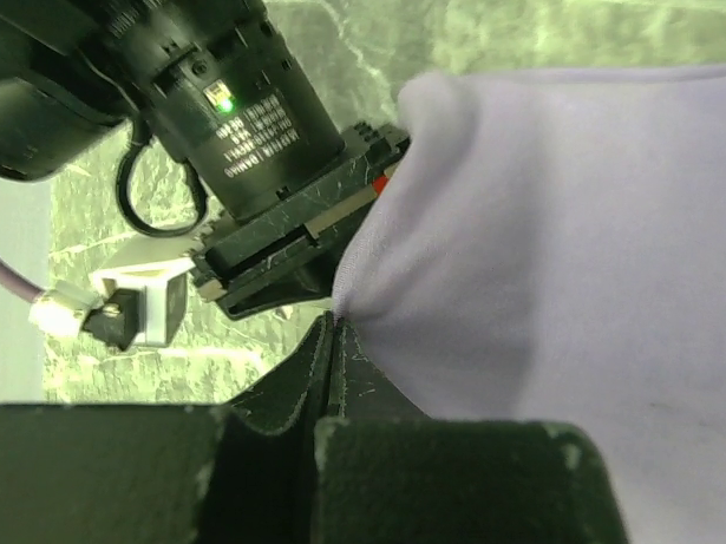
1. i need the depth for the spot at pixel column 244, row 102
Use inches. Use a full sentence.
In this image, the depth of the spot at pixel column 244, row 102 is roughly 6.2 inches.
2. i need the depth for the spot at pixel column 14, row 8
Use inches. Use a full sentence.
In this image, the depth of the spot at pixel column 14, row 8 is roughly 4.7 inches.
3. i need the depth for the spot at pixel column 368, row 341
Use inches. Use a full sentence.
In this image, the depth of the spot at pixel column 368, row 341 is roughly 7.4 inches.
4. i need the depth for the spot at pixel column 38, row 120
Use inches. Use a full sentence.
In this image, the depth of the spot at pixel column 38, row 120 is roughly 6.4 inches.
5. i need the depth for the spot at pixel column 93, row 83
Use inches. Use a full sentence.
In this image, the depth of the spot at pixel column 93, row 83 is roughly 6.4 inches.
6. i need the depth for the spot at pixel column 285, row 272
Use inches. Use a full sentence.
In this image, the depth of the spot at pixel column 285, row 272 is roughly 7.1 inches.
